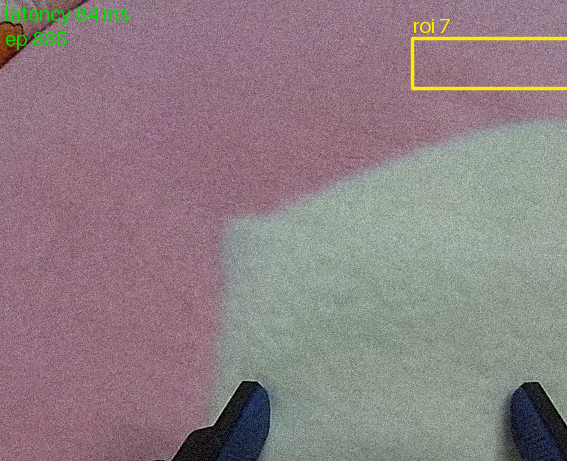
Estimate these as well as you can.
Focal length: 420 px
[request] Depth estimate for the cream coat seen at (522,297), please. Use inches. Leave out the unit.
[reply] 4.3
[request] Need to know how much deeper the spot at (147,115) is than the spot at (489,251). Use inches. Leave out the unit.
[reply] 4.2
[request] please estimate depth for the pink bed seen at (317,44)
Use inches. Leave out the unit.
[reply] 9.4
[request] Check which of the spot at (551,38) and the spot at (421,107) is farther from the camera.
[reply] spot at (551,38)
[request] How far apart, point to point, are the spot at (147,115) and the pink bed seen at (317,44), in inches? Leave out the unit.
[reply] 4.2
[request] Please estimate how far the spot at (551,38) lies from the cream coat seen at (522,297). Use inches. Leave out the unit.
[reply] 8.1
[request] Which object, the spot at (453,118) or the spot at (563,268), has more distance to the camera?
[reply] spot at (453,118)
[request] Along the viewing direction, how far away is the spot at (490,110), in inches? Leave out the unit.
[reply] 6.8
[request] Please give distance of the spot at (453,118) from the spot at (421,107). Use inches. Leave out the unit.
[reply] 0.7
